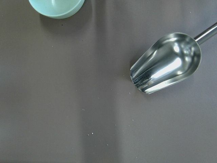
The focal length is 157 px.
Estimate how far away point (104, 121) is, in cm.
37.3
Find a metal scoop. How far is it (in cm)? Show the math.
Position in the image: (166, 63)
Endpoints: (166, 35), (186, 78)
Size in pixels = sqrt((186 - 166)^2 + (78 - 35)^2) = 47 px
Physical size ≈ 10.0 cm
Depth = focal length * physical size / size in pixels = 157 * 10.0 / 47 = 33.4 cm
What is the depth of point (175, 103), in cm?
35.2
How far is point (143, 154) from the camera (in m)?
0.36
